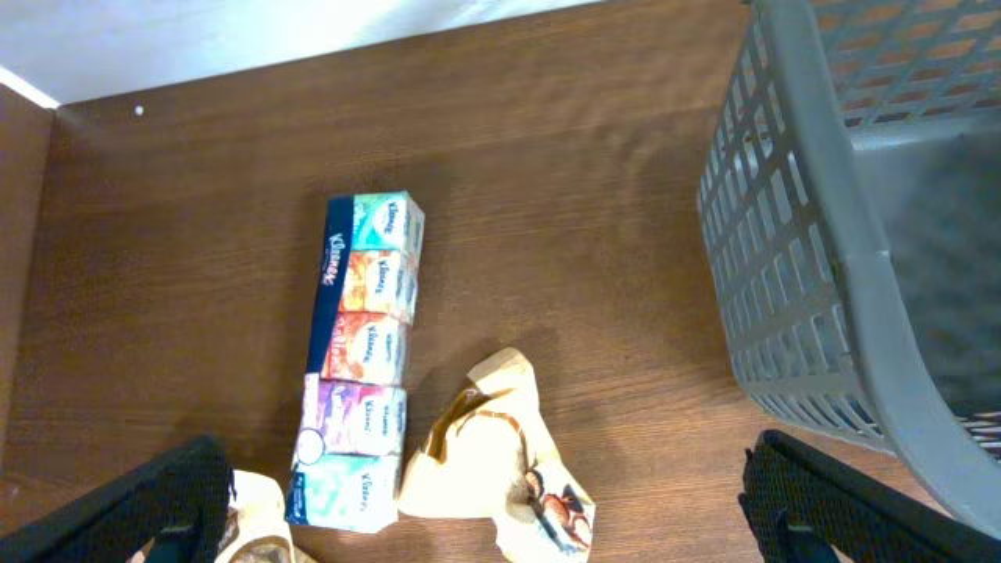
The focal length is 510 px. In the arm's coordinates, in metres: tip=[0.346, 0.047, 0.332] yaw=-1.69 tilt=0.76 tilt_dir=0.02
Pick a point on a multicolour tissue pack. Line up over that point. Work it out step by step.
Multicolour tissue pack: pixel (349, 443)
Spot straight below the gripper: (551, 442)
Gap right in the image: about -0.150 m
Gap up in the image: about -0.002 m
Image right, in the arm's axes = (cos(yaw), sin(yaw)) = (cos(-1.69), sin(-1.69)) = (-0.119, -0.993)
Image up, in the arm's axes = (-sin(yaw), cos(yaw)) = (0.993, -0.119)
Move = gap right * image right + gap up * image up = -0.150 * (-0.119, -0.993) + (-0.002) * (0.993, -0.119) = (0.016, 0.149) m
Target = tip + move = (0.346, 0.047) + (0.016, 0.149) = (0.362, 0.196) m
Length of the move = sqrt(0.016^2 + 0.149^2) = 0.150 m
Lined up already (within 0.02 m)? 0.150 >= 0.02, so no
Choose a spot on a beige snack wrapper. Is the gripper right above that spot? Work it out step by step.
Beige snack wrapper: pixel (488, 471)
Spot straight below the gripper: (551, 442)
Gap right in the image: about -0.048 m
Gap up in the image: about -0.021 m
Image right, in the arm's axes = (cos(yaw), sin(yaw)) = (cos(-1.69), sin(-1.69)) = (-0.119, -0.993)
Image up, in the arm's axes = (-sin(yaw), cos(yaw)) = (0.993, -0.119)
Move = gap right * image right + gap up * image up = -0.048 * (-0.119, -0.993) + (-0.021) * (0.993, -0.119) = (-0.015, 0.050) m
Target = tip + move = (0.346, 0.047) + (-0.015, 0.050) = (0.331, 0.097) m
Length of the move = sqrt((-0.015)^2 + 0.050^2) = 0.052 m
Lined up (within 0.02 m)? 0.052 >= 0.02, so no
